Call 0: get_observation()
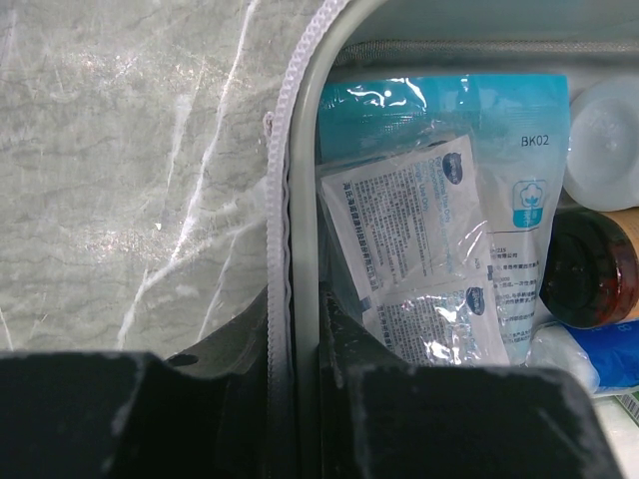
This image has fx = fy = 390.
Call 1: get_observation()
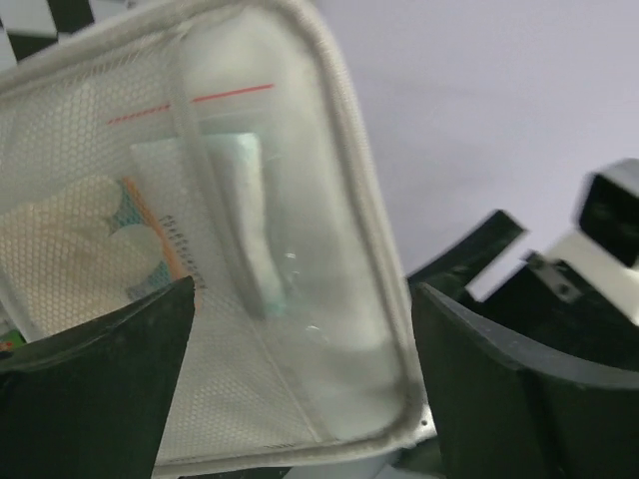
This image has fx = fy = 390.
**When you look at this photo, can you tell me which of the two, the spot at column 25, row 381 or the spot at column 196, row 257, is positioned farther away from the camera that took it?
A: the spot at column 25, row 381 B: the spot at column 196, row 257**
B

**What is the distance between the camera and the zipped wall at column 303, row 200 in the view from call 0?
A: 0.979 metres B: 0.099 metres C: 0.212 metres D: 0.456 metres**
B

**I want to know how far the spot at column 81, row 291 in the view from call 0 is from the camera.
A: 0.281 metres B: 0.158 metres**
B

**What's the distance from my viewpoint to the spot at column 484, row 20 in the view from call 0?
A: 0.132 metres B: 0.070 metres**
A

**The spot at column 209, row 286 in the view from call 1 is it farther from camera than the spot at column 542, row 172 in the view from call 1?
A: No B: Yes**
A

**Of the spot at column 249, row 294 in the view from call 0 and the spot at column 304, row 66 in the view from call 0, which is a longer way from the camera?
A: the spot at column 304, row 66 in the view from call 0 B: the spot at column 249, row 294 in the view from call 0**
B

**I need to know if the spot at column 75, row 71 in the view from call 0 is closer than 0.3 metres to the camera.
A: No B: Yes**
B

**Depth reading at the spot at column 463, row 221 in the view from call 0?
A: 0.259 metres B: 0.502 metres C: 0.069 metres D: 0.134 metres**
D

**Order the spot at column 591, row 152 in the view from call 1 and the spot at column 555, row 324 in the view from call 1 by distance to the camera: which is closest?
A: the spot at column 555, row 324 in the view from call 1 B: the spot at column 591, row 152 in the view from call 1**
A

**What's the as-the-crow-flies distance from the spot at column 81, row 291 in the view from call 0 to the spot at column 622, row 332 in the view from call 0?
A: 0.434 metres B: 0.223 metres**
B

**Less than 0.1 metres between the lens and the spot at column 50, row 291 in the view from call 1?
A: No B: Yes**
A

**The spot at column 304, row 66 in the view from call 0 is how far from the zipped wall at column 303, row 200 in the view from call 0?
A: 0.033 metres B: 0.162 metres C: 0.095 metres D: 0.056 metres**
A

